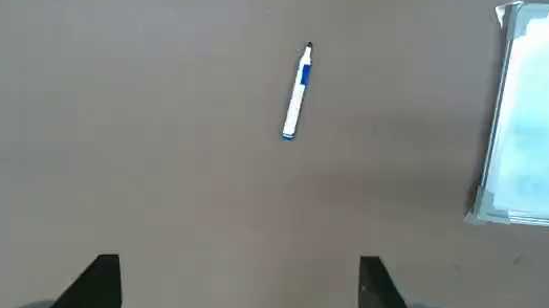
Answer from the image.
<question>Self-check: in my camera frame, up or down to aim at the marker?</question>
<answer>Up.</answer>
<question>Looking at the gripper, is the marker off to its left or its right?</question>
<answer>Right.</answer>
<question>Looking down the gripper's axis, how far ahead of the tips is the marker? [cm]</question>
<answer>About 41.5 centimetres.</answer>
